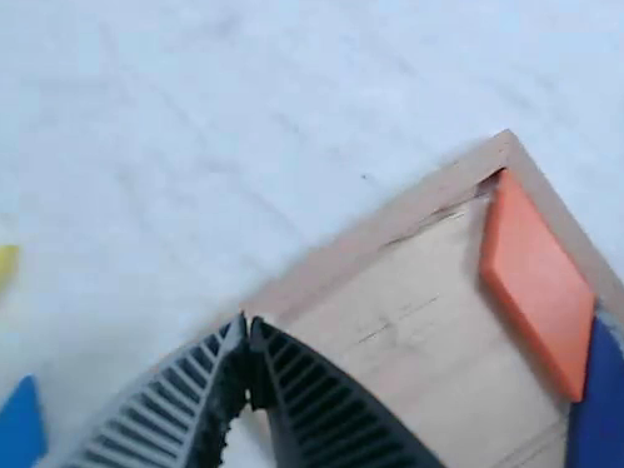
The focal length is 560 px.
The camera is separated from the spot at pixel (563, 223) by 183 millimetres.
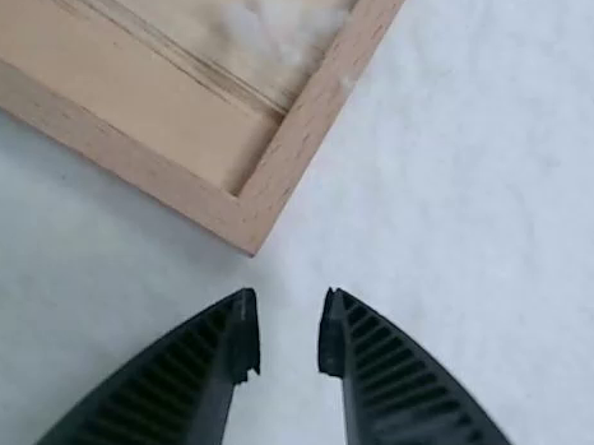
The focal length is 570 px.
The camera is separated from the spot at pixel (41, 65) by 127 millimetres.
